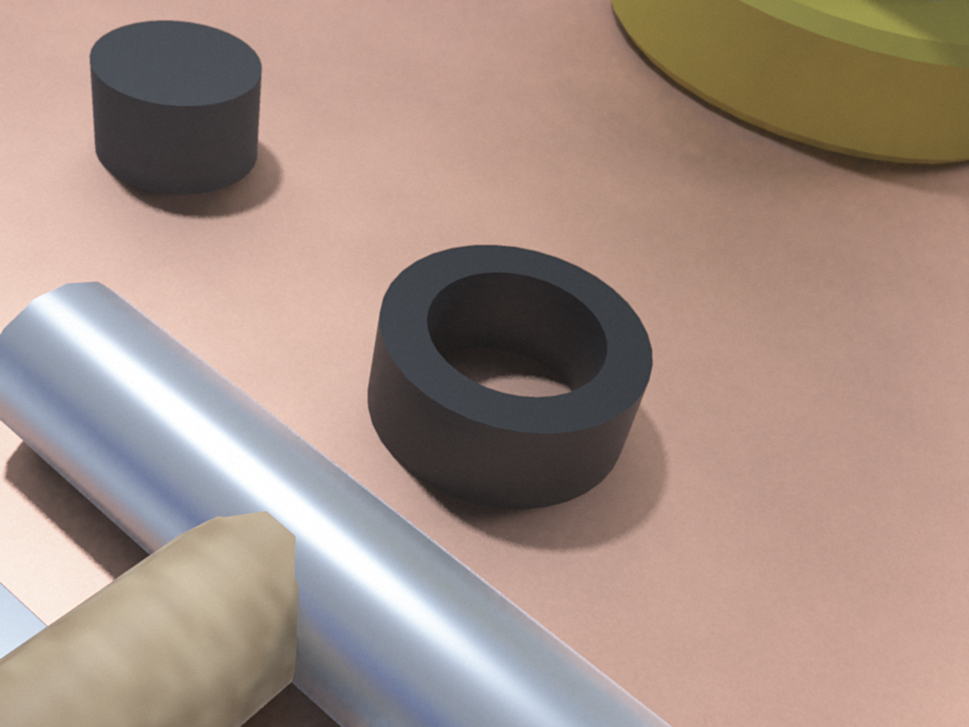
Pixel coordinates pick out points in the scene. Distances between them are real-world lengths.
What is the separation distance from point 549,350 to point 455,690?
9.2 cm

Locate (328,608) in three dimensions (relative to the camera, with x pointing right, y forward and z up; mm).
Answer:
(-20, 145, -31)

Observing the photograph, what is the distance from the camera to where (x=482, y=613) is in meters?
0.145

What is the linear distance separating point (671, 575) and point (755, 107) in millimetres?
156

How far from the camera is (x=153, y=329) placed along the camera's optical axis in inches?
6.83

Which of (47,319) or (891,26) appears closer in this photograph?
(47,319)

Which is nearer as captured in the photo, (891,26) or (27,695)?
(27,695)

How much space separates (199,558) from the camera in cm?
14.4

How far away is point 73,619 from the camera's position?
0.137 metres

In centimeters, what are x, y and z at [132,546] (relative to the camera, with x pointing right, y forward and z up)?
(-5.4, 17.4, -2.8)

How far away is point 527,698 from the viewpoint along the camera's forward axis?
137 mm

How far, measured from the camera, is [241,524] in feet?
0.490

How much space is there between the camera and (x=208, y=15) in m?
0.296

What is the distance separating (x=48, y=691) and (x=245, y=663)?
0.023 m

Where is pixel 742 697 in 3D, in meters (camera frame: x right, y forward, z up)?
(0.039, 0.174, -0.051)

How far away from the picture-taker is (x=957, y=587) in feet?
0.650

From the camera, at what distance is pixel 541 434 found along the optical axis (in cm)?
18.0

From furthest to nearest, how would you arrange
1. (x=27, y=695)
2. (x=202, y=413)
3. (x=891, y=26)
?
(x=891, y=26)
(x=202, y=413)
(x=27, y=695)

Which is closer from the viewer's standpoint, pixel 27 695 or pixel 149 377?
pixel 27 695

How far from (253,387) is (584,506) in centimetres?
6.2

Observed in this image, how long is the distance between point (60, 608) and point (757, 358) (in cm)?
14.2

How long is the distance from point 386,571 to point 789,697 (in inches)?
2.78

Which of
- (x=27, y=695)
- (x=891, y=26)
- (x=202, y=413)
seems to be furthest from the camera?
(x=891, y=26)
